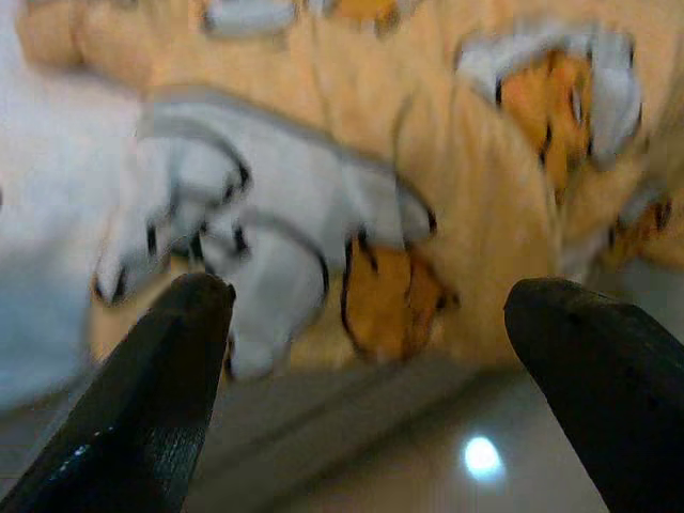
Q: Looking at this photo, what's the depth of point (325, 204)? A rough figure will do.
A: 32 cm.
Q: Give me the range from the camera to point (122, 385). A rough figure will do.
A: 6 cm.
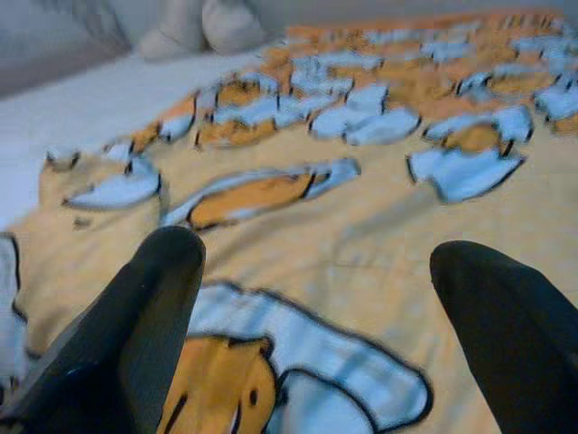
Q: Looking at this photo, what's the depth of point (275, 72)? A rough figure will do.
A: 88 cm.
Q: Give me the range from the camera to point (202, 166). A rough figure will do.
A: 54 cm.
